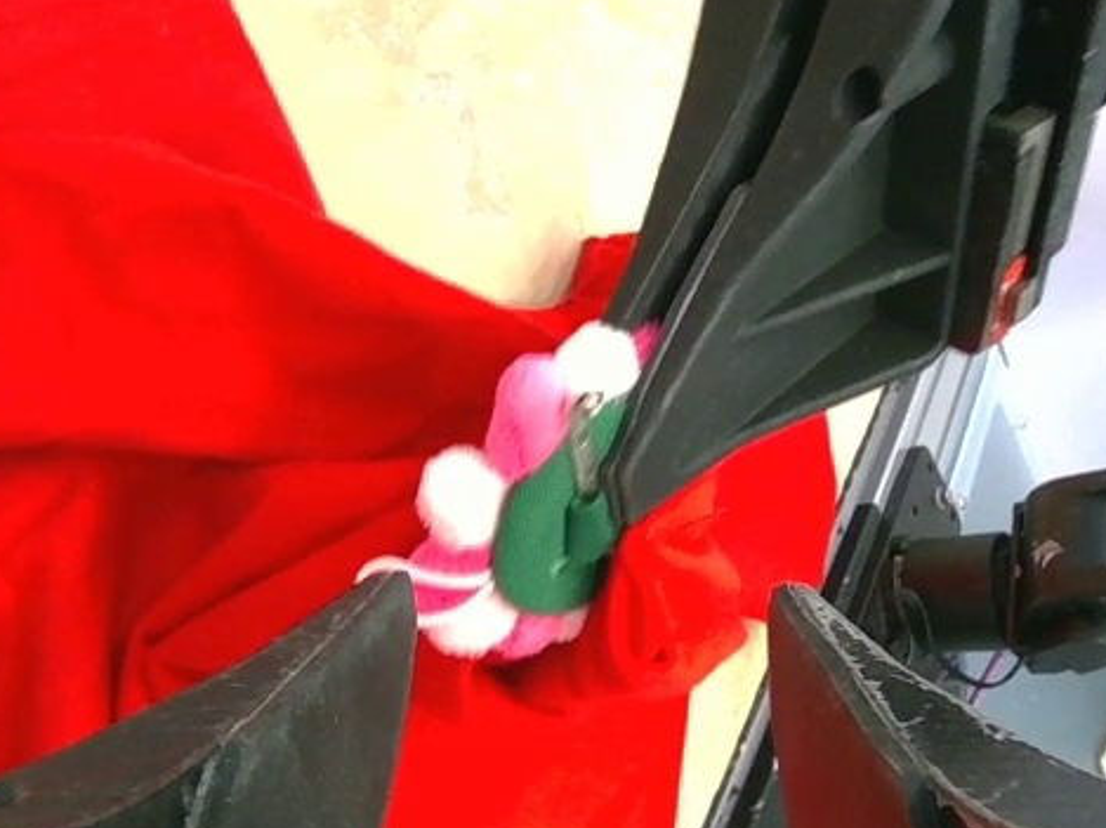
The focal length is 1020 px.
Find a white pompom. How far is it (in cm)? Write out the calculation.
Location: (463, 487)
Opposite edges: (448, 543), (473, 450)
Size in pixels = sqrt((473 - 448)^2 + (543 - 450)^2) = 96 px
Physical size: about 1.6 cm
Distance = focal length * physical size / size in pixels = 1020 * 1.6 / 96 = 17.0 cm
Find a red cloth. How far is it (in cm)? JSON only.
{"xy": [48, 392], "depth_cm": 21.5}
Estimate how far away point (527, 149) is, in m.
0.387
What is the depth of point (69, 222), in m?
0.226
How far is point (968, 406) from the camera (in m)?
0.711
